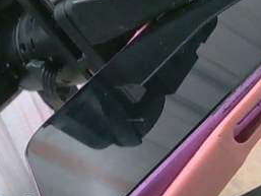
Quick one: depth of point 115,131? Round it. Depth: 10 centimeters.
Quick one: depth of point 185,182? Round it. Depth: 8 centimeters.
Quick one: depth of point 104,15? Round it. Depth: 15 centimeters.
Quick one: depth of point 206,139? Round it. Depth: 9 centimeters.
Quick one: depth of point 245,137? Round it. Depth: 9 centimeters.
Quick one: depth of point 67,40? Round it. Depth: 17 centimeters.
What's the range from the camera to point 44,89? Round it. That's 21 centimeters.
